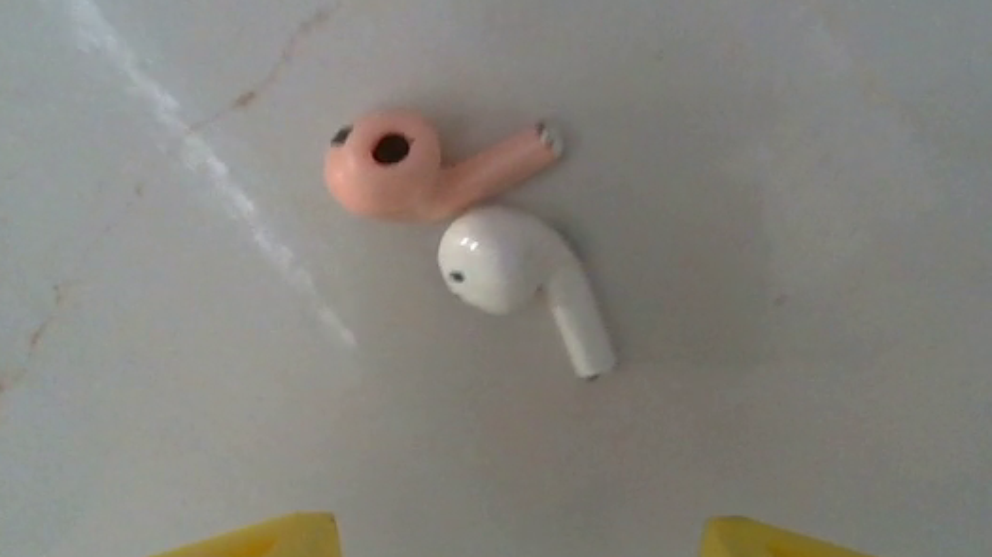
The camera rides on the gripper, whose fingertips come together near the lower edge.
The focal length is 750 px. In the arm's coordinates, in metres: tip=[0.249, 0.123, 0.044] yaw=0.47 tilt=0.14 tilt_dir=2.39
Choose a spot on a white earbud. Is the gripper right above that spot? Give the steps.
White earbud: pixel (497, 255)
Going straight down, the gripper lands at: (527, 424)
Gap right in the image ~ -0.004 m
Gap up in the image ~ 0.031 m
Image right, in the arm's axes = (cos(yaw), sin(yaw)) = (cos(0.47), sin(0.47)) = (0.892, 0.453)
Image up, in the arm's axes = (-sin(yaw), cos(yaw)) = (-0.453, 0.892)
Move = gap right * image right + gap up * image up = -0.004 * (0.892, 0.453) + 0.031 * (-0.453, 0.892) = (-0.018, 0.026) m
Goal = tip + move = (0.249, 0.123) + (-0.018, 0.026) = (0.231, 0.149) m
Distance to move = sqrt((-0.018)**2 + 0.026**2) = 0.032 m
Lined up (within 0.02 m)? 0.032 >= 0.02, so no
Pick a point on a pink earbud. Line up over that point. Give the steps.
Pink earbud: pixel (384, 170)
Going straight down, the gripper lands at: (527, 424)
Gap right in the image ~ -0.018 m
Gap up in the image ~ 0.045 m
Image right, in the arm's axes = (cos(yaw), sin(yaw)) = (cos(0.47), sin(0.47)) = (0.892, 0.453)
Image up, in the arm's axes = (-sin(yaw), cos(yaw)) = (-0.453, 0.892)
Move = gap right * image right + gap up * image up = -0.018 * (0.892, 0.453) + 0.045 * (-0.453, 0.892) = (-0.036, 0.032) m
Goal = tip + move = (0.249, 0.123) + (-0.036, 0.032) = (0.213, 0.155) m
Distance to move = sqrt((-0.036)**2 + 0.032**2) = 0.048 m
Already lined up (within 0.02 m)? 0.048 >= 0.02, so no
